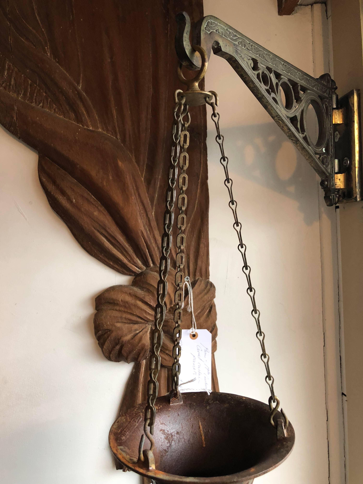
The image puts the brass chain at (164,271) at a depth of 19.9 in.
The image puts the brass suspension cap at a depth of 20.2 in.
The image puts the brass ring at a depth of 20.0 in.
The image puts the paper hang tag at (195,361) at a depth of 26.5 in.
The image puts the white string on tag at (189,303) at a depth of 27.6 in.
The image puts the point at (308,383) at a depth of 29.3 in.
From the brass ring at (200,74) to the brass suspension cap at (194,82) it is 0.4 in.
